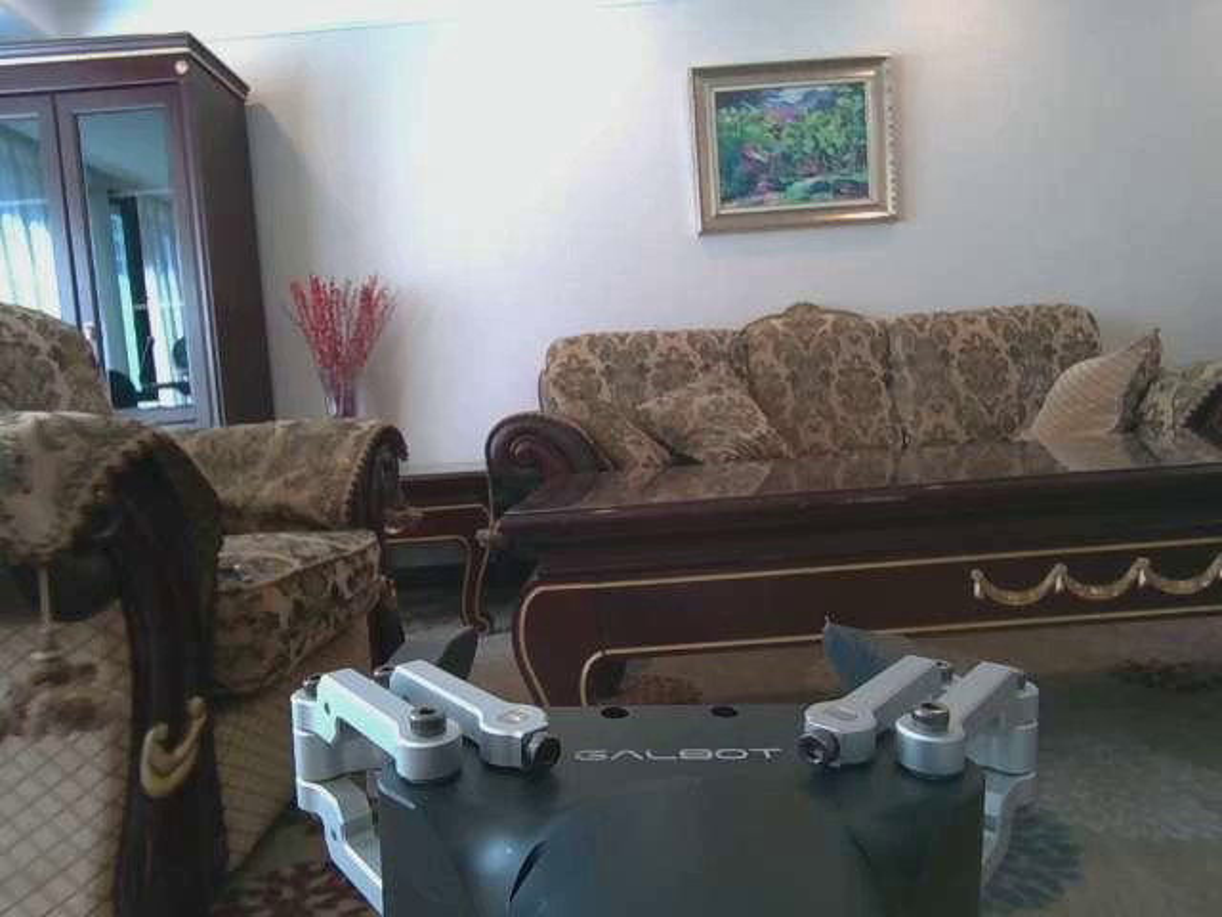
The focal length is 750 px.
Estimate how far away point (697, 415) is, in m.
2.50
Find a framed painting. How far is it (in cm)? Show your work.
Position in the image: (793, 144)
Endpoints: (693, 150), (897, 137)
Apparent size = sqrt((897 - 693)**2 + (150 - 137)**2) = 204 px
Actual size ~ 80.6 cm
Distance = focal length * actual size / apparent size = 750 * 80.6 / 204 = 296.3 cm
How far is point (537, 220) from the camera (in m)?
3.00
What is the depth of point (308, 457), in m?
1.58
